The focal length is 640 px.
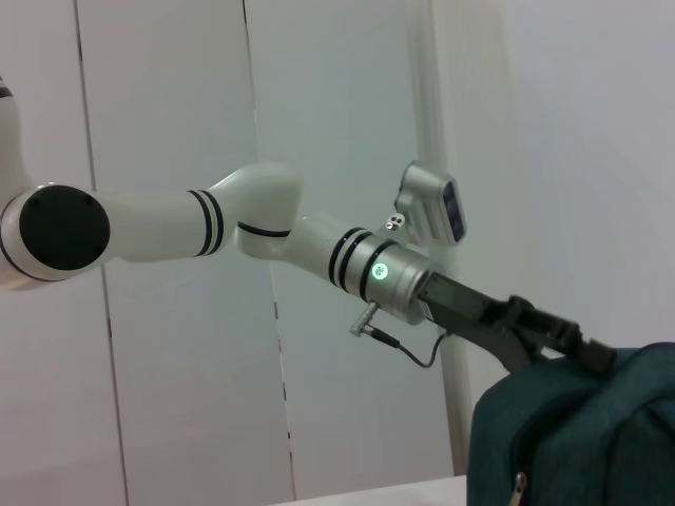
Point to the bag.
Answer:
(590,442)

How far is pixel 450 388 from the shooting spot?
1.564 metres

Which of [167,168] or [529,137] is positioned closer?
[529,137]

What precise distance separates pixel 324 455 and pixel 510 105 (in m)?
0.955

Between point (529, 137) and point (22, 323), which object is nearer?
point (529, 137)

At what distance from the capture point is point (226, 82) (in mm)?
1534

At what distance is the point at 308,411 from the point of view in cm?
155.8

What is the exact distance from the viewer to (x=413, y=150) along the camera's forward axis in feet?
4.903

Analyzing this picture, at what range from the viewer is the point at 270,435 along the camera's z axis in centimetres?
154.0

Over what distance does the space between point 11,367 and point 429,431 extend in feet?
3.312

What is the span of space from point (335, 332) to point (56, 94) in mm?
865

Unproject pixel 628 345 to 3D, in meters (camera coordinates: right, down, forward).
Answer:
(0.349, 0.111, 0.794)

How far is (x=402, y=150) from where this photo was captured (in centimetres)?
149.5

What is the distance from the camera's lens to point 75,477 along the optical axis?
1522mm

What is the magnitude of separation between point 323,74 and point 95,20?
0.553m

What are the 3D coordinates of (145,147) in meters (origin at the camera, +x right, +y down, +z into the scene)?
(-0.476, -0.259, 1.533)

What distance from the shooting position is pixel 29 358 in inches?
59.86
